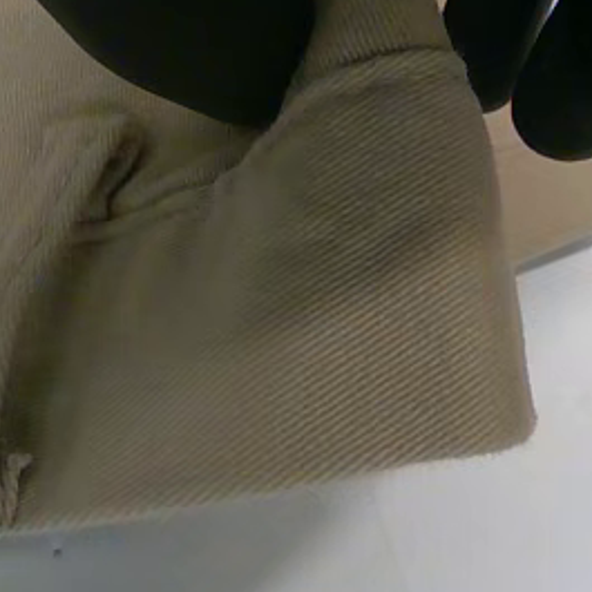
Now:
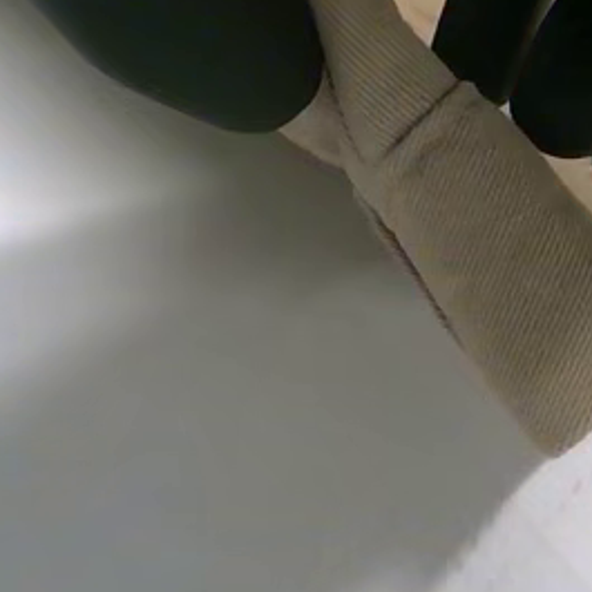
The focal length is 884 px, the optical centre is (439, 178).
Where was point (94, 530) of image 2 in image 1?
out of view
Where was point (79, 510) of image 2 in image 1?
out of view
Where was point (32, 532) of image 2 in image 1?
out of view
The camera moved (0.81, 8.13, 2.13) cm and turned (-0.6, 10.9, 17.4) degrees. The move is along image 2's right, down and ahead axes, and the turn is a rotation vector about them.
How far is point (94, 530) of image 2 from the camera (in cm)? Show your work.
Match in image 1: out of view, so can't triangulate
Depth by eye ~ 13.3 cm
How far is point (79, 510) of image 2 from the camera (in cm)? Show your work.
Match in image 1: out of view, so can't triangulate
Depth by eye ~ 13.4 cm
